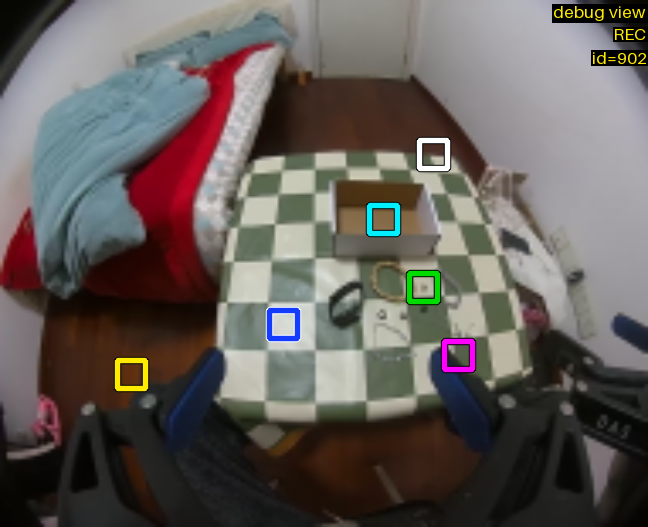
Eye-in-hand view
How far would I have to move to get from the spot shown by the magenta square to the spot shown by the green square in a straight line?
130mm

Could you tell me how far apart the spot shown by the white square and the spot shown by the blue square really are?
1317mm

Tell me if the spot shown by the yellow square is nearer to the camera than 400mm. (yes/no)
no

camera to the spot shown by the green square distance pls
393mm

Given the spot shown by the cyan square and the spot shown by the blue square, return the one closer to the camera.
the spot shown by the blue square

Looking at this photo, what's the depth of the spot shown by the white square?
1205mm

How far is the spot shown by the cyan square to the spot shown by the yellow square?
1055mm

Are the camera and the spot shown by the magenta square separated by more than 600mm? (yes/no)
no

